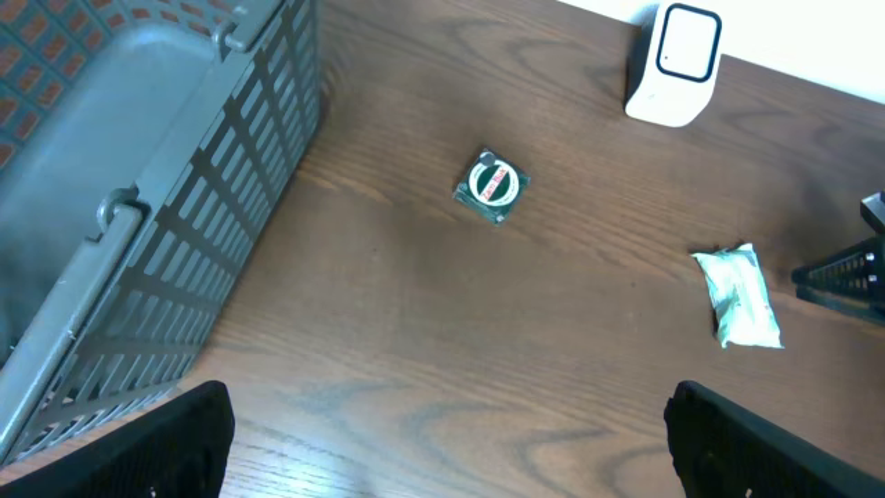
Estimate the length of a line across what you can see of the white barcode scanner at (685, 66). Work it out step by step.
True span ≈ 10.2 cm
Edge pixels: (631, 54), (715, 73)
Span in the image = sqrt((715 - 631)^2 + (73 - 54)^2) = 86 px
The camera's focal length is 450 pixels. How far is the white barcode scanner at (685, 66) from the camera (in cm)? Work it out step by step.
Distance from the camera = focal length * true span / span in the image = 450 * 10.2 / 86 = 53.4 cm
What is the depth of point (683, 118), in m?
0.556
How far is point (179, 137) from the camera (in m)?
0.213
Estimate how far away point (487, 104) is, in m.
0.547
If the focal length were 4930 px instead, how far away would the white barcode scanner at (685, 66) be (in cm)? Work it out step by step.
Distance from the camera = focal length * true span / span in the image = 4930 * 10.2 / 86 = 584.7 cm
